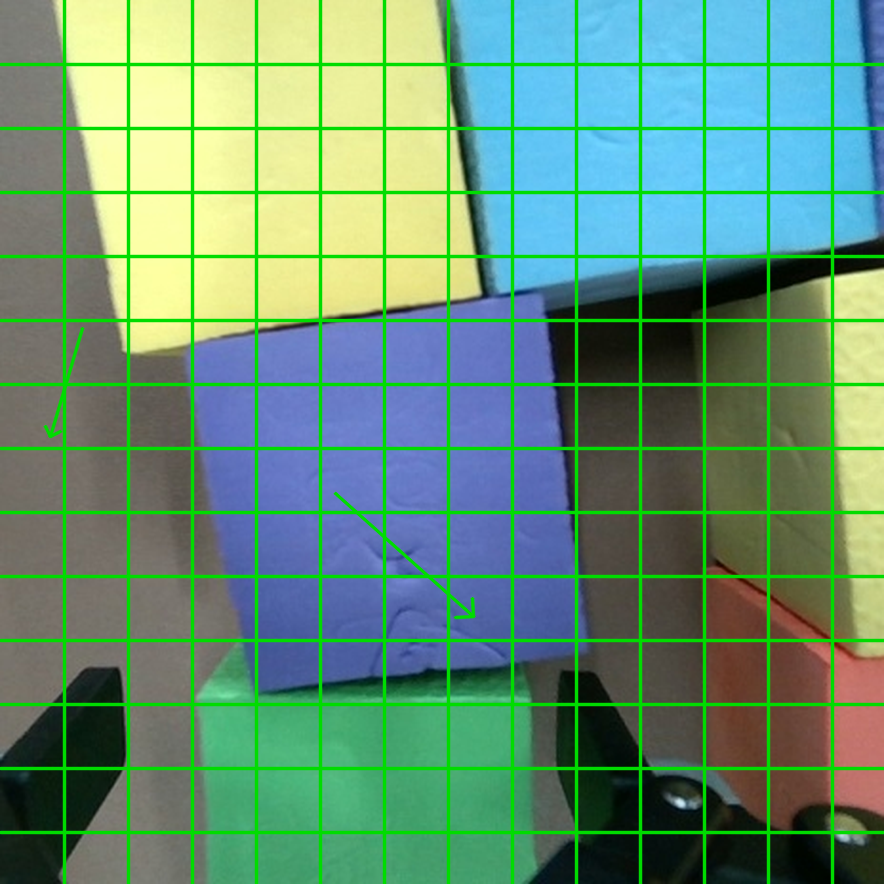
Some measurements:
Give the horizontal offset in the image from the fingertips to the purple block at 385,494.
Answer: right: 0.010m
